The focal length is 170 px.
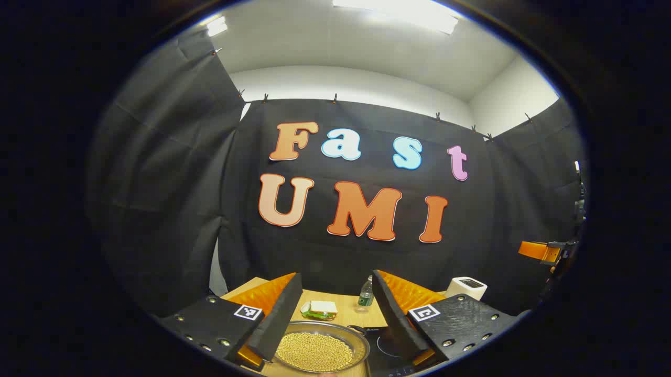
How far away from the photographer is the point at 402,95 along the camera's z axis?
1.146m

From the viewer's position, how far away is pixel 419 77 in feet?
3.782

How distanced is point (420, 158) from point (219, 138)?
4.079 feet

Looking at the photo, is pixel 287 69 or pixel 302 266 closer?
pixel 302 266

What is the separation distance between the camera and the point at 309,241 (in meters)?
0.839

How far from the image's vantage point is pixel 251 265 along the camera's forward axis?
836mm

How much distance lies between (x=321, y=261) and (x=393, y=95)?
152.2cm

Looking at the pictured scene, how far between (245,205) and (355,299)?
861 millimetres

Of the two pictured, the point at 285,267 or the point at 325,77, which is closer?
the point at 285,267

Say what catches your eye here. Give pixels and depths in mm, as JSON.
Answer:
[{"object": "wooden table", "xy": [346, 309], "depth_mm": 579}]

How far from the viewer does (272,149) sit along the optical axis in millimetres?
938

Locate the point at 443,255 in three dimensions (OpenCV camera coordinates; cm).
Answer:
(56.5, 38.3, 69.3)

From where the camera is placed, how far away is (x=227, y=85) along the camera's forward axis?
2.522 ft

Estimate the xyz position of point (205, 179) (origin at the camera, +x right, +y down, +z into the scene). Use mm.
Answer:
(-745, -78, 739)

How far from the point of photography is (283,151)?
0.928 meters

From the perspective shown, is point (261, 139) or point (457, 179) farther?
point (261, 139)

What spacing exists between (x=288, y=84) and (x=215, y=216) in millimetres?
1413

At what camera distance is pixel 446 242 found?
705 millimetres
